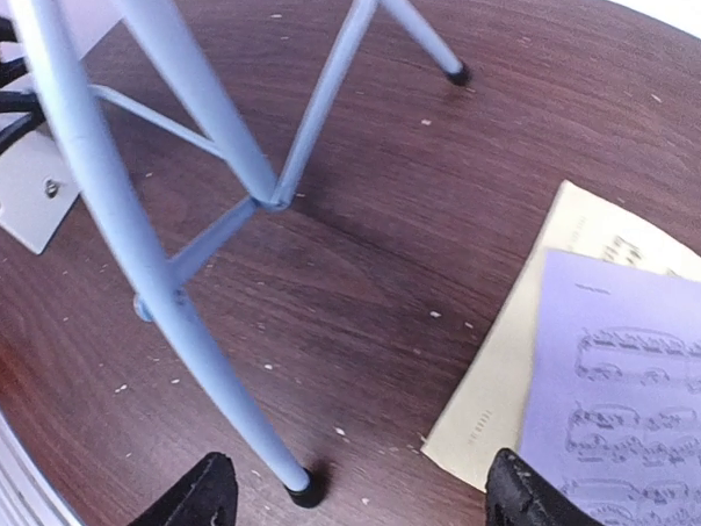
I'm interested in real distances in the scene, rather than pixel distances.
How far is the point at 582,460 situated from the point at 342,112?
1.005 feet

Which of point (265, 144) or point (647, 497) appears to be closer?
point (647, 497)

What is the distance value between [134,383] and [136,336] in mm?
37

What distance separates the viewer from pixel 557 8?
32.6 cm

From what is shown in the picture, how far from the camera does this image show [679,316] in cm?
19.7

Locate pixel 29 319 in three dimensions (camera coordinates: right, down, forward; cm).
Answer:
(-32.1, 5.7, 30.1)

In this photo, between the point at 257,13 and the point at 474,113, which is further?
the point at 257,13

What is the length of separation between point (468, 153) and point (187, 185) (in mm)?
231

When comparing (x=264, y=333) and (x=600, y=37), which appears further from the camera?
(x=600, y=37)

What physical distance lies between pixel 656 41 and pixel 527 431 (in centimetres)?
41.9

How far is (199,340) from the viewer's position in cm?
12.2

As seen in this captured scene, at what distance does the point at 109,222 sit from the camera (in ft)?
0.309

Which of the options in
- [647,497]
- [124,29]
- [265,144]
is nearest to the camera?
[647,497]

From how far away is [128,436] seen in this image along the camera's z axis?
0.239 metres

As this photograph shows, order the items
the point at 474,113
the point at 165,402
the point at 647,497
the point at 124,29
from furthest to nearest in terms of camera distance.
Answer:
the point at 124,29 → the point at 474,113 → the point at 165,402 → the point at 647,497

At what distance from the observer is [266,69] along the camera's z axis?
355mm

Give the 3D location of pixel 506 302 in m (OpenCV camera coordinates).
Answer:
(0.096, 0.024, 0.228)

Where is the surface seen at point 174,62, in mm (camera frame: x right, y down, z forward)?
(-77, -88, 145)

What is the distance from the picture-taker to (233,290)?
0.876 feet

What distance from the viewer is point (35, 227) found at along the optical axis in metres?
0.312

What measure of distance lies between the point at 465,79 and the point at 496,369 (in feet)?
0.774

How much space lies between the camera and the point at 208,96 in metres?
0.168

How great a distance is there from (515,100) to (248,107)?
23.5cm
